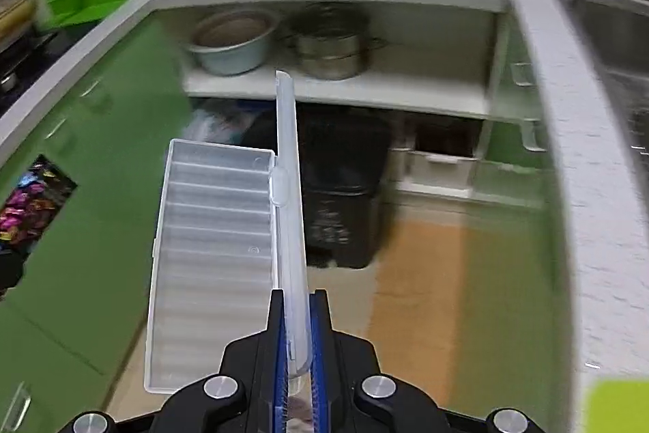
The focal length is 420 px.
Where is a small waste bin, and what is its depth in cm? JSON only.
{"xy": [342, 144], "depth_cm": 110.3}
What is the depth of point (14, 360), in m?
0.73
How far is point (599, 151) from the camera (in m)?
0.36
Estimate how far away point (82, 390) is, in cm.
95.4
